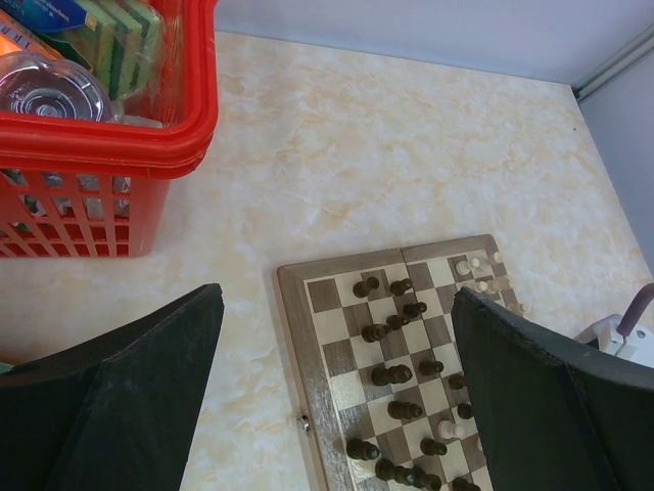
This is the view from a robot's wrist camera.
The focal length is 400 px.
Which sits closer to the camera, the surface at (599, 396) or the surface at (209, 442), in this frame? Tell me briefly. The surface at (599, 396).
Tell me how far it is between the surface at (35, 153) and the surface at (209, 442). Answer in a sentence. I get 28.0 centimetres.
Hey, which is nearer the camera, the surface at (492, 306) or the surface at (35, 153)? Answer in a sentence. The closer one is the surface at (492, 306).
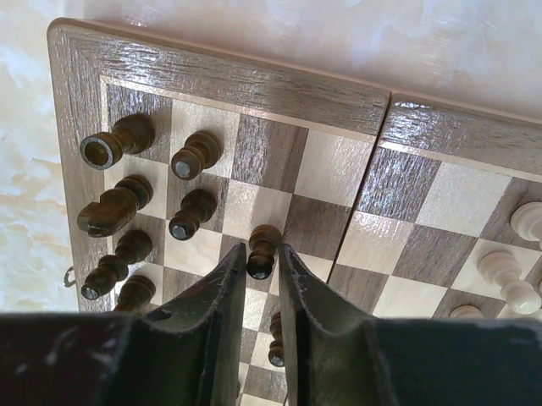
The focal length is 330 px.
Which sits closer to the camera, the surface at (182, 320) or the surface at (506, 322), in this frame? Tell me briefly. The surface at (506, 322).
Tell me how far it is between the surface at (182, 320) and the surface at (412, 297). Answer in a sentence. I get 13.7 centimetres.
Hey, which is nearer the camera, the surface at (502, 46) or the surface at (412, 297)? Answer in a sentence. The closer one is the surface at (502, 46).
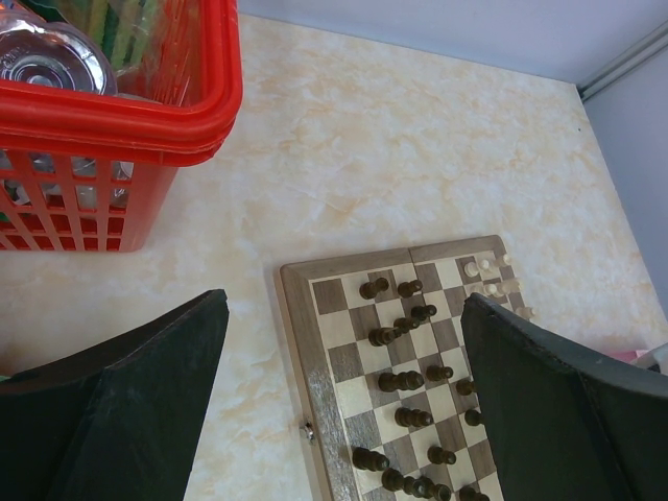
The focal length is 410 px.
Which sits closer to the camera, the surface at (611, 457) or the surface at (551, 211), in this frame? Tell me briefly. The surface at (611, 457).
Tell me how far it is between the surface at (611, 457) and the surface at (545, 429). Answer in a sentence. I get 2.2 centimetres.
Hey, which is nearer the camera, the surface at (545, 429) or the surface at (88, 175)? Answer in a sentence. The closer one is the surface at (545, 429).
